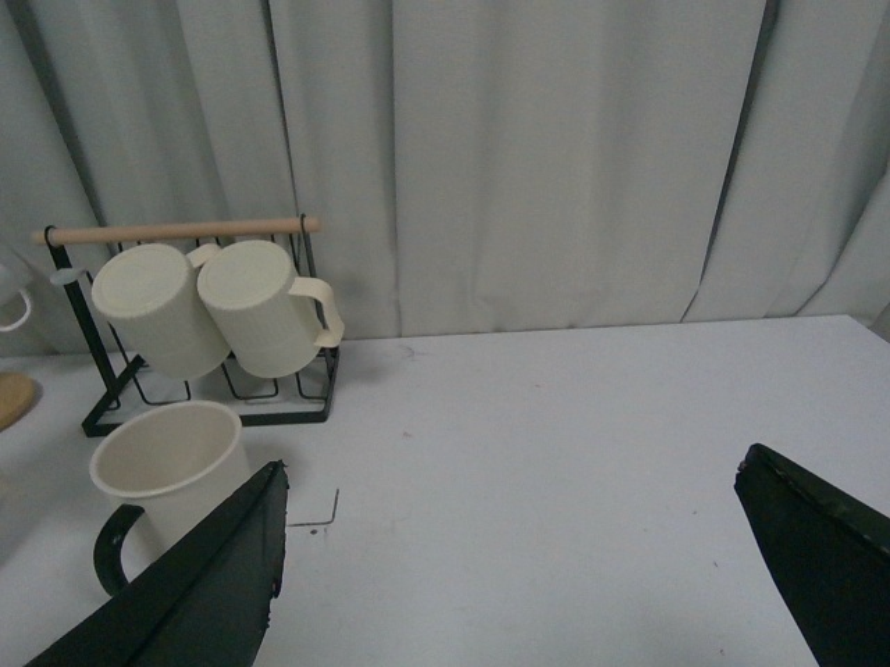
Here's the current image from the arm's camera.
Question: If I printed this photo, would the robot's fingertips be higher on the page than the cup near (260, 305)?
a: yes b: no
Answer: b: no

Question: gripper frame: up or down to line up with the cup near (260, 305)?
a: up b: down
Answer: b: down

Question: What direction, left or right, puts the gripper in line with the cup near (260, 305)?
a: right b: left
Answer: b: left

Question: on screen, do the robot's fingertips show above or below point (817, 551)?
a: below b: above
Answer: b: above

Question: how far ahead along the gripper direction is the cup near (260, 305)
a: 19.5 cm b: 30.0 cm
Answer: b: 30.0 cm

